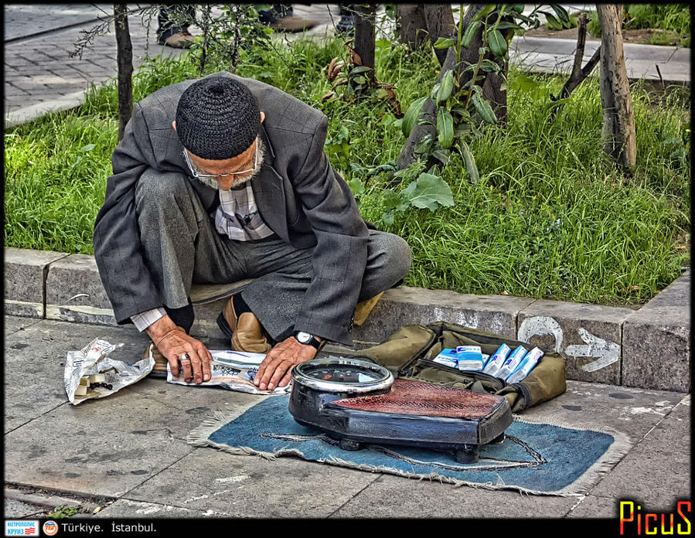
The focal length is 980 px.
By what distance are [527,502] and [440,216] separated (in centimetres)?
177

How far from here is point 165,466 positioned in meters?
2.76

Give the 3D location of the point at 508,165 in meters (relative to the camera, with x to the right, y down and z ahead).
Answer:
(0.75, -0.48, 4.57)

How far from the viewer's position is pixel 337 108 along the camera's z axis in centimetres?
532

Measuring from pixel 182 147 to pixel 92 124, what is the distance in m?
2.30

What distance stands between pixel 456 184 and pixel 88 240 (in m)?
1.63

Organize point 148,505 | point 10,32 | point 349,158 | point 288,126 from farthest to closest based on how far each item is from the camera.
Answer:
point 10,32 > point 349,158 > point 288,126 > point 148,505

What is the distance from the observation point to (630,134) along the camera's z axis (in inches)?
179

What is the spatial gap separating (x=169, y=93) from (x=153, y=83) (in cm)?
263

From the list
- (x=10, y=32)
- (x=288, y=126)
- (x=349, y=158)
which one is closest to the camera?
(x=288, y=126)

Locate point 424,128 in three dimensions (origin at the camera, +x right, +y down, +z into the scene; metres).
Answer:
(0.35, -0.64, 4.44)

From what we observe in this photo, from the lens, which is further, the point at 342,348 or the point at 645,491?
the point at 342,348

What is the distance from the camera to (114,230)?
133 inches

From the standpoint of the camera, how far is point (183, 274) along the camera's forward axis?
345 cm

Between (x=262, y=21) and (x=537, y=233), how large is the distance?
4631 millimetres

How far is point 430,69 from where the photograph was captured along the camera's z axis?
19.5 feet

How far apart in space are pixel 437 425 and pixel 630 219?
5.41 ft

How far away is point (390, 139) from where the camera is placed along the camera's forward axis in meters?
5.00

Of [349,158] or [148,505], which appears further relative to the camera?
[349,158]

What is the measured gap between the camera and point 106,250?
11.2ft

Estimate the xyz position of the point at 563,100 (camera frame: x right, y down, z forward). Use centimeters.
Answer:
(108, -85, 491)

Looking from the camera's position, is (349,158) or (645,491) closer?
(645,491)

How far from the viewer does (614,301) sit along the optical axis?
11.8ft
